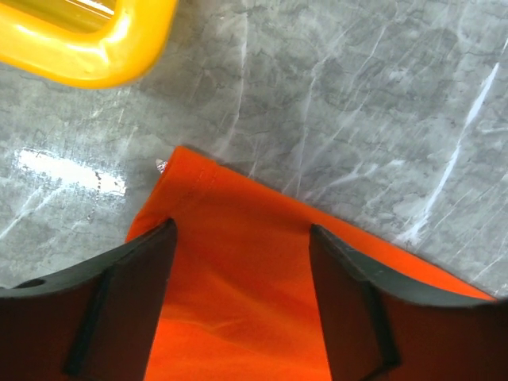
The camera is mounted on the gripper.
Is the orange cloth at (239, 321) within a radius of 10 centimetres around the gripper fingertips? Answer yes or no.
Yes.
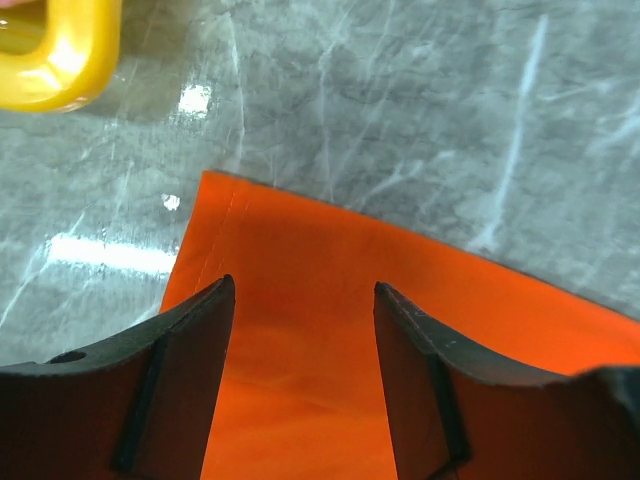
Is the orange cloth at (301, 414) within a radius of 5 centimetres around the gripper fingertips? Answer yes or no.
No.
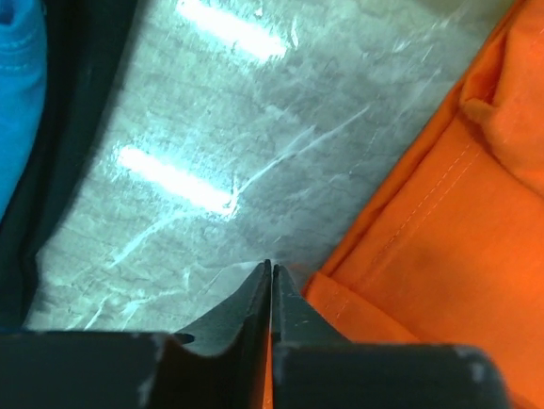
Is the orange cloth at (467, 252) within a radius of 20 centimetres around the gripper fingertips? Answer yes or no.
Yes.
